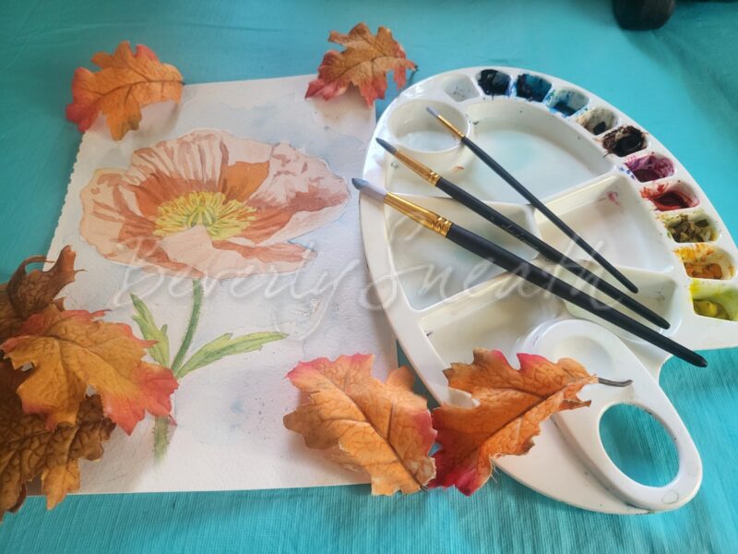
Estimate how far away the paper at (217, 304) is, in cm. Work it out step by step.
Edge pixels: (224, 81), (224, 489)
True size ≈ 26.7 cm
Apparent size = 489 − 81 = 408 px
Focal length ≈ 550 px
Distance from the camera = focal length × true size ÷ apparent size = 550 × 26.7 ÷ 408 = 36.0 cm
